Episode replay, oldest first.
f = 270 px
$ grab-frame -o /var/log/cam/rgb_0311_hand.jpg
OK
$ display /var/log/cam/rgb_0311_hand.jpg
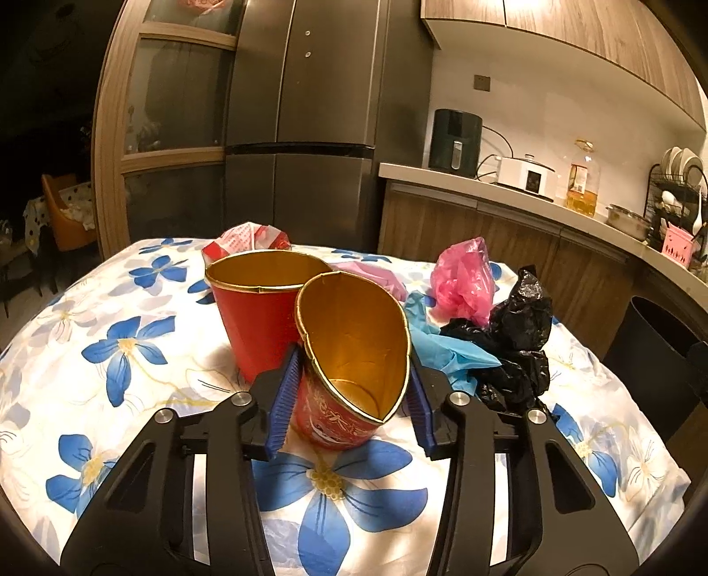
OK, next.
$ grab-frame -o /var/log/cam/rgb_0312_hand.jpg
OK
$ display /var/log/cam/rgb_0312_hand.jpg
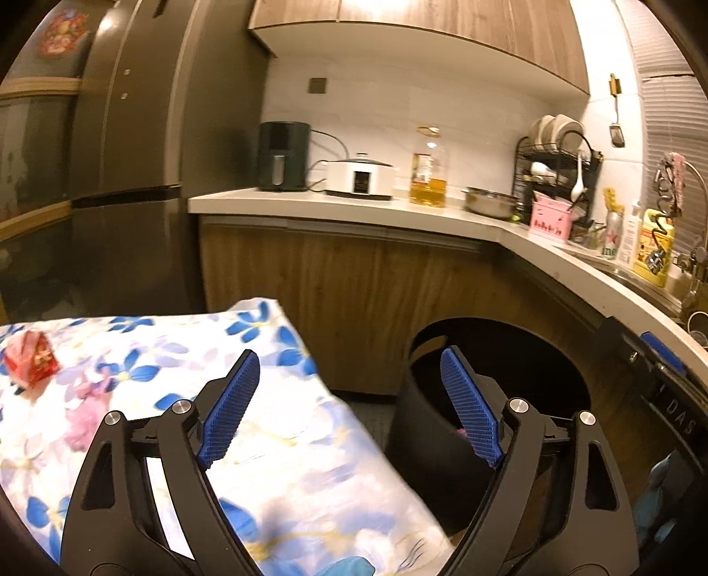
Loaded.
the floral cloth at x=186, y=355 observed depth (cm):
31.7
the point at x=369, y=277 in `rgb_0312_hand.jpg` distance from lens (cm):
81.5
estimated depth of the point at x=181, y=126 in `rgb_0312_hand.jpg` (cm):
59.4
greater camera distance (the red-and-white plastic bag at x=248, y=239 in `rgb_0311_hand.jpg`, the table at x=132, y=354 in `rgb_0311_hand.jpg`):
red-and-white plastic bag
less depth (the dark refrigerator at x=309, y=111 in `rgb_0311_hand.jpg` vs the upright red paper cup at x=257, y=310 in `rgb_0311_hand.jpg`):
upright red paper cup
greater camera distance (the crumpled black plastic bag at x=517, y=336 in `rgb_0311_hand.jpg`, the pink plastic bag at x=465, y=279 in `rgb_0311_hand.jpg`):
pink plastic bag
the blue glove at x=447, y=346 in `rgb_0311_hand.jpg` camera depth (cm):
15.3
